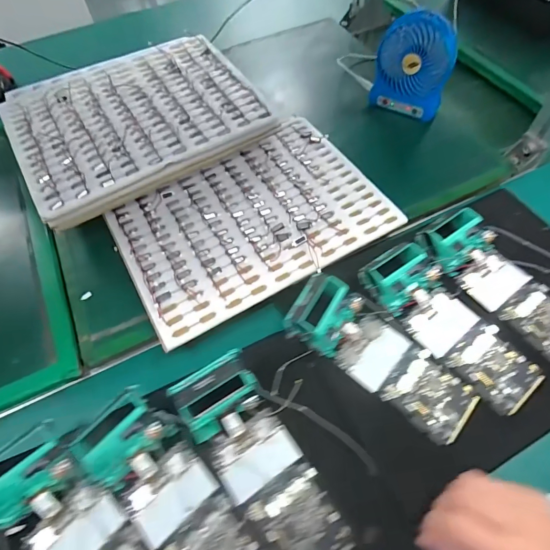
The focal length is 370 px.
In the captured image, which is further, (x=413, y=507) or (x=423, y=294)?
(x=423, y=294)

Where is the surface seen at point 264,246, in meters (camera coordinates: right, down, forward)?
(-0.012, -0.034, 0.437)

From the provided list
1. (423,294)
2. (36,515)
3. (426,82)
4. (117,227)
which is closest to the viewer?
(36,515)

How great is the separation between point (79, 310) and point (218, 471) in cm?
23.6

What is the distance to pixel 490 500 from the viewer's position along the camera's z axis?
27.3 centimetres

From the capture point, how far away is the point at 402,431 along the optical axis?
350 mm

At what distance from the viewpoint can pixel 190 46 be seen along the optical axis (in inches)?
21.77

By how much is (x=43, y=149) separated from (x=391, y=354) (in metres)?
0.47

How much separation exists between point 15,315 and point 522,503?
50.9 centimetres

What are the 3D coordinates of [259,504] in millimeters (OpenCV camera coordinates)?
(-13, 198, 323)

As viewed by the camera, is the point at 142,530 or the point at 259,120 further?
the point at 259,120

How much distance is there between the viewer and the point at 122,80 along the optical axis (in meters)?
0.52

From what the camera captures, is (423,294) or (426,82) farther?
(426,82)

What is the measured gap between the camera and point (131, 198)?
0.48m

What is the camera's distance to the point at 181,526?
12.48 inches

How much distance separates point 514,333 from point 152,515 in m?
0.40

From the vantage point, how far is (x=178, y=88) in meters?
0.51

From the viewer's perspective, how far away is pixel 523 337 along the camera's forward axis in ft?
1.29

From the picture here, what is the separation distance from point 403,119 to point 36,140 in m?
0.53

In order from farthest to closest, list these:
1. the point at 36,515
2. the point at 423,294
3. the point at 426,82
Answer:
the point at 426,82, the point at 423,294, the point at 36,515

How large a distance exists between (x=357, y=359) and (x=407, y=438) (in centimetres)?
8.5

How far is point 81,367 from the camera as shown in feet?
1.29

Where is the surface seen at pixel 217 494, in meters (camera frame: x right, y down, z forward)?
(-0.051, 0.195, 0.331)
